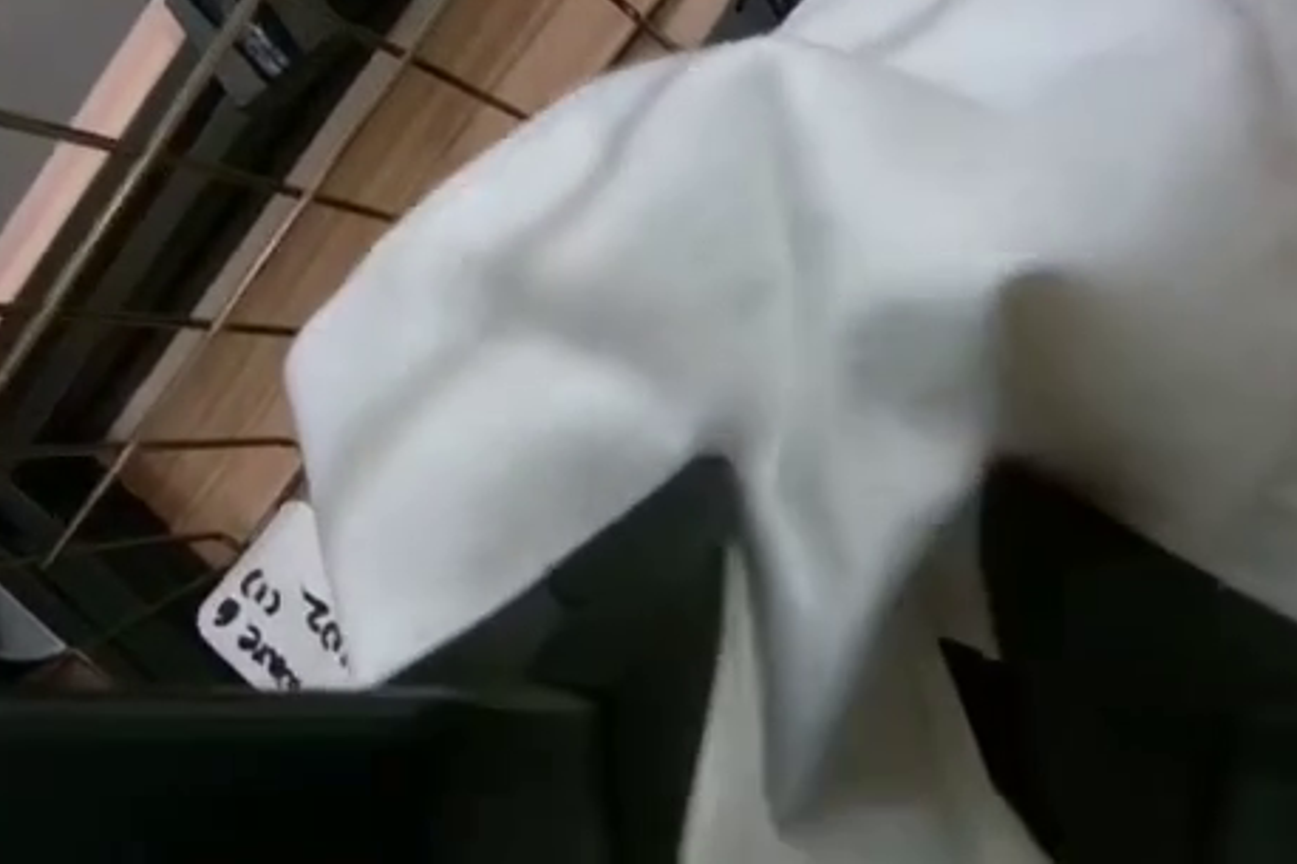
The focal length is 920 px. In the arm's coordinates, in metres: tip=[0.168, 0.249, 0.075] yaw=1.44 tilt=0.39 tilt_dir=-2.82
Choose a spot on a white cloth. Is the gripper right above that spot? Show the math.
White cloth: at (978, 222)
Where the gripper would land: (869, 522)
Error right in the picture ≈ 0.012 m
Error up in the picture ≈ 0.032 m
Picture right, in the arm's axes = (cos(yaw), sin(yaw)) = (cos(1.44), sin(1.44)) = (0.130, 0.991)
Picture up, in the arm's axes = (-sin(yaw), cos(yaw)) = (-0.991, 0.130)
Move = error right × picture right + error up × picture up = 0.012 × (0.130, 0.991) + 0.032 × (-0.991, 0.130) = (-0.030, 0.016) m
New position = tip + move = (0.168, 0.249) + (-0.030, 0.016) = (0.138, 0.265) m
Length of the move = √((-0.030)² + 0.016²) = 0.034 m
Lined up (within 0.02 m)? 0.034 ≥ 0.02, so no
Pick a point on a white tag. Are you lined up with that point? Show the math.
White tag: at (273, 635)
Where the gripper would land: (869, 522)
Error right in the picture ≈ -0.130 m
Error up in the picture ≈ -0.036 m
Picture right, in the arm's axes = (cos(yaw), sin(yaw)) = (cos(1.44), sin(1.44)) = (0.130, 0.991)
Picture up, in the arm's axes = (-sin(yaw), cos(yaw)) = (-0.991, 0.130)
Move = error right × picture right + error up × picture up = -0.130 × (0.130, 0.991) + (-0.036) × (-0.991, 0.130) = (0.019, -0.134) m
New position = tip + move = (0.168, 0.249) + (0.019, -0.134) = (0.187, 0.115) m
Length of the move = √(0.019² + (-0.134)²) = 0.135 m
Lined up (within 0.02 m)? 0.135 ≥ 0.02, so no
